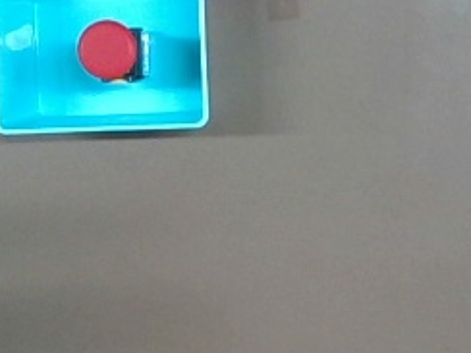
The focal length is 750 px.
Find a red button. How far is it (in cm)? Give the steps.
Pixel: (107, 49)
Edges: (81, 36), (134, 63)
Span in the image = √((134 - 81)² + (63 - 36)²) = 59 px
Physical span ≈ 3.9 cm
Distance = focal length × physical span / span in the image = 750 × 3.9 / 59 = 49.6 cm
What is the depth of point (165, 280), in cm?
57.1
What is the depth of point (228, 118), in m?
0.566
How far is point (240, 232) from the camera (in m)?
0.569
